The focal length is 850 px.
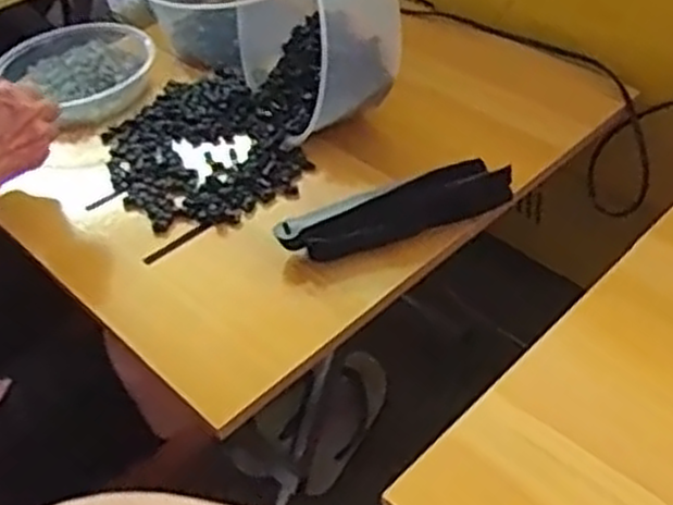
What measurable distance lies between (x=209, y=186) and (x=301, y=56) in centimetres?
21.1

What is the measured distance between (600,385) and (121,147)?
60.6 cm

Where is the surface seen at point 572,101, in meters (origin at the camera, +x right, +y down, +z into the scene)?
(0.258, -0.164, 0.893)

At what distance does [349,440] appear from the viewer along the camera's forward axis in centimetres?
124.7

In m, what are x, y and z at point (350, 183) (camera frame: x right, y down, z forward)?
(0.017, -0.075, 0.902)

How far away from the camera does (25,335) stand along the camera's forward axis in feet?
2.876

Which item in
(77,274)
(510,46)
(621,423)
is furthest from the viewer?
(510,46)

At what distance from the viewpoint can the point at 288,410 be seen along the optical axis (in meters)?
1.271

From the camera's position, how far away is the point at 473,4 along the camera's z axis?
1125 mm

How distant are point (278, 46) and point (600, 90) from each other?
1.258 feet

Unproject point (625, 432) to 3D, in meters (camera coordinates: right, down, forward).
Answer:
(0.205, 0.126, 0.593)

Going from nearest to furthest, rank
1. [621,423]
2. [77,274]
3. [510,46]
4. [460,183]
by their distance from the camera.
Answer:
[621,423], [460,183], [77,274], [510,46]

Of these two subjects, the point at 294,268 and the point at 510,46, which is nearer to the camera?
the point at 294,268

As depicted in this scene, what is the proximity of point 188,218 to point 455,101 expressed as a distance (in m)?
0.310

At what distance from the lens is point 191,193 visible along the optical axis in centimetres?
89.2

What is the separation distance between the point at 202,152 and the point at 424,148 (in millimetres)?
245

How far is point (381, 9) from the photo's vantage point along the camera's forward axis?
872mm

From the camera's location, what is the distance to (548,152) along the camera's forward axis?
0.880 m

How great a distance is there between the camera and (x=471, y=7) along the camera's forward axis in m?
1.132

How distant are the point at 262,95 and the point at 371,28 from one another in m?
0.165

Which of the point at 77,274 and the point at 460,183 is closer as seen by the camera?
the point at 460,183

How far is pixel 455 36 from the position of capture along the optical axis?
0.964 metres

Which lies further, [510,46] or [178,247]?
[510,46]
